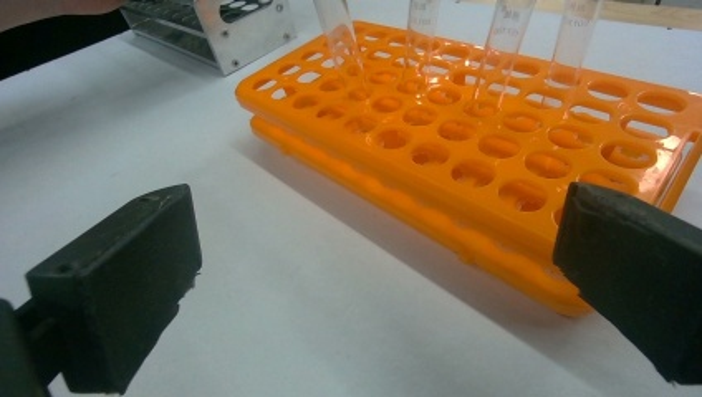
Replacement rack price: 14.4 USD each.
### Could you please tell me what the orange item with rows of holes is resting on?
A white tabletop

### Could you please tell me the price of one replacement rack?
14.4 USD

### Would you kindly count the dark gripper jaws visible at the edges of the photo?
There are two dark gripper jaws visible.

### Is the point at <557, 351> farther from the camera than the orange rack at <464, 139>, or is it the other way around?
orange rack at <464, 139>

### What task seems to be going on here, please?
Handling test tubes in racks

